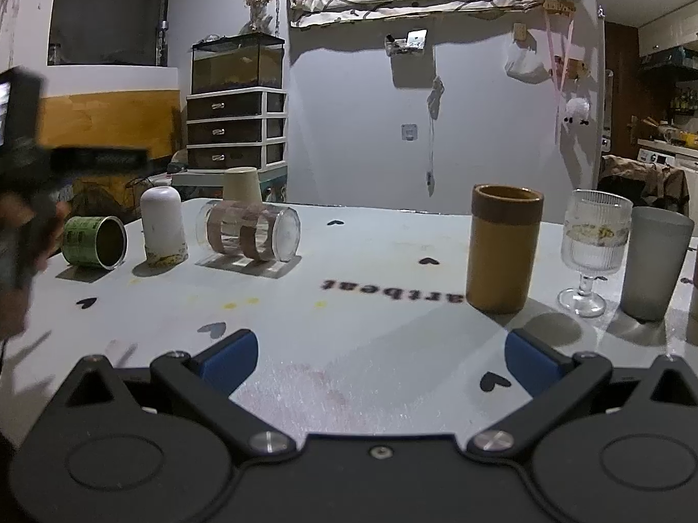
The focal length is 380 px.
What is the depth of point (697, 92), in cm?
216.2
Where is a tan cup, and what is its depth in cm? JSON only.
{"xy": [506, 220], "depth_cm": 34.0}
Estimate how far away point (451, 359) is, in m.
0.300
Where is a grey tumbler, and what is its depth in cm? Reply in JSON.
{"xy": [660, 234], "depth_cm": 31.1}
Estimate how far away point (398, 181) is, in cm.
134.5
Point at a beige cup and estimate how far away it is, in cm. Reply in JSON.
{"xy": [240, 183], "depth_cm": 57.0}
